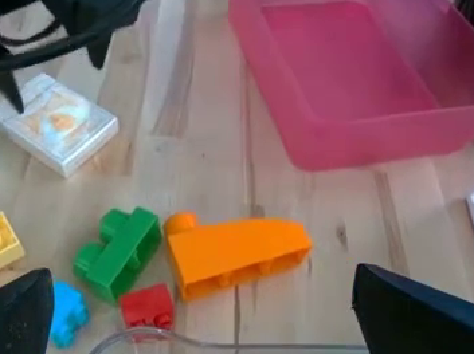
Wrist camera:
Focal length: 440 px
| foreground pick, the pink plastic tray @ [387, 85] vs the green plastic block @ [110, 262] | green plastic block |
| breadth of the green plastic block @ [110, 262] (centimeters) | 3.9 |
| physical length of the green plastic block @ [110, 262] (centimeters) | 6.6 |
